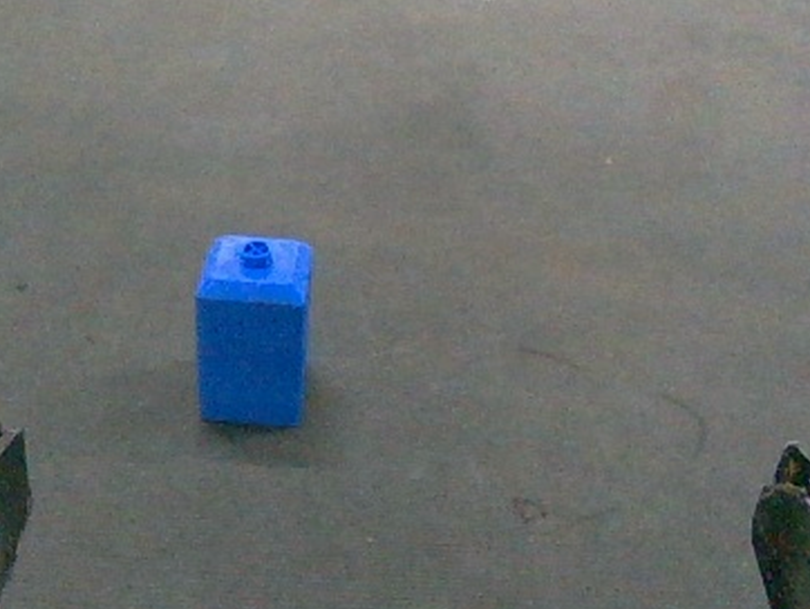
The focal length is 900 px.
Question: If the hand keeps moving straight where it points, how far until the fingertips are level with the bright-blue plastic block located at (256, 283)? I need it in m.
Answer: 0.230 m

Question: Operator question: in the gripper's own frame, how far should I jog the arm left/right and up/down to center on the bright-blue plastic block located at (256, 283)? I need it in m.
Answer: left 0.036 m and down 0.135 m

